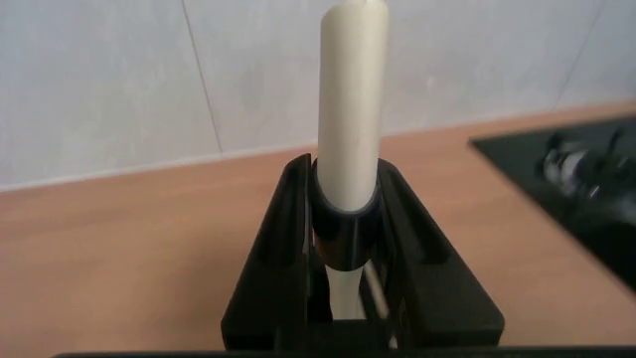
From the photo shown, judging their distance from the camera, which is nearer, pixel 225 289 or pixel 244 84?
pixel 225 289

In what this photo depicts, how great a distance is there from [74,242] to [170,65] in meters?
0.32

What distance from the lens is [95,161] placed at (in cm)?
62.5

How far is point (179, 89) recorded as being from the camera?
578 mm

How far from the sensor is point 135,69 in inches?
21.26

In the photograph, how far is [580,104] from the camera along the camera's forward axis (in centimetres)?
82.9

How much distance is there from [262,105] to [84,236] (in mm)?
366

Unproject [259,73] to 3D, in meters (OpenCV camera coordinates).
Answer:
(-0.102, -0.200, 0.591)

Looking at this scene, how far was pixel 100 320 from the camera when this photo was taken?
0.38m

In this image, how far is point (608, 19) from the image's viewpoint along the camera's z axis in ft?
2.28

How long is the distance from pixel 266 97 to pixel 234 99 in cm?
6.2

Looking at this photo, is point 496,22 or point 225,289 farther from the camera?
point 496,22

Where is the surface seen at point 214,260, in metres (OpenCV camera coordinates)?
(-0.139, 0.106, 0.444)

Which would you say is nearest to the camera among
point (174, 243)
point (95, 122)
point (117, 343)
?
point (117, 343)

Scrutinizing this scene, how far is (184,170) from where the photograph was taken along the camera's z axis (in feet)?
1.97

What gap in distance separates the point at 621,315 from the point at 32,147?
896 mm

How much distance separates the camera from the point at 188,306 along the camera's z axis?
390 mm

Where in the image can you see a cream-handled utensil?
(350,89)
